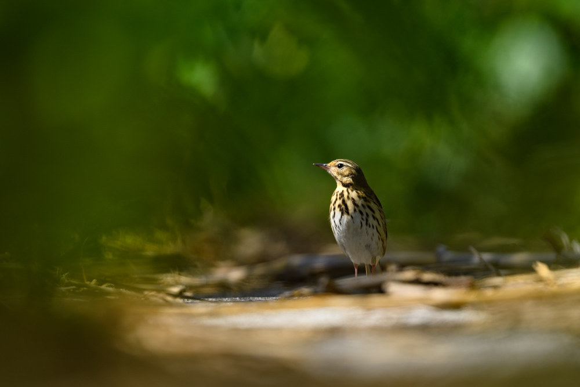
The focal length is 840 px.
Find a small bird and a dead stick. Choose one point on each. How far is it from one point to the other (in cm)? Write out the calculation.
Small bird: pixel (355, 215), depth ≈ 98.2 cm
Dead stick: pixel (485, 261), depth ≈ 83.8 cm
Difference in the image plane ≈ 12.6 cm
Depth difference = 98.2 - 83.8 = 14.4 cm
Distance = sqrt(difference in the image plane^2 + depth difference^2) = sqrt(12.6^2 + 14.4^2) = 19.1 cm
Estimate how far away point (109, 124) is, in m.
0.576
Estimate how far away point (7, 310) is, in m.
0.535
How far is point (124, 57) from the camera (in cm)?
58.4
